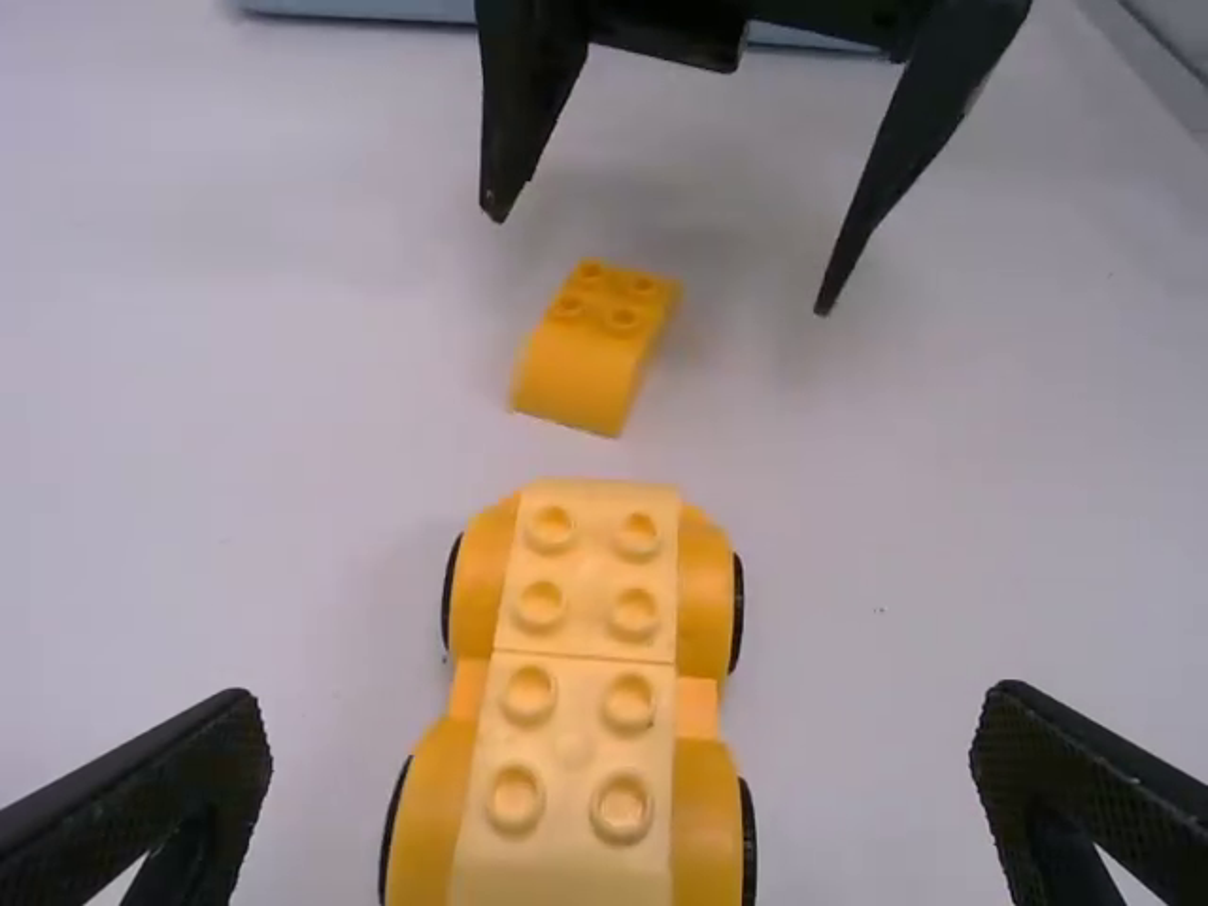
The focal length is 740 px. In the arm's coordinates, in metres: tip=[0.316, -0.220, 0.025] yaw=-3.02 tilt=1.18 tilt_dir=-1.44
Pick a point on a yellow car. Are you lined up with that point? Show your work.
Yellow car: at (582, 652)
Going straight down, the gripper lands at: (626, 786)
Offset right in the picture ~ -0.008 m
Offset up in the picture ~ 0.022 m
Picture right, in the arm's axes = (cos(yaw), sin(yaw)) = (cos(-3.02), sin(-3.02)) = (-0.993, -0.121)
Picture up, in the arm's axes = (-sin(yaw), cos(yaw)) = (0.121, -0.993)
Move = offset right * picture right + offset up * picture up = -0.008 * (-0.993, -0.121) + 0.022 * (0.121, -0.993) = (0.011, -0.021) m
Goal = tip + move = (0.316, -0.220) + (0.011, -0.021) = (0.327, -0.241) m
Length of the move = sqrt(0.011**2 + (-0.021)**2) = 0.024 m
Lined up (within 0.02 m)? 0.024 >= 0.02, so no
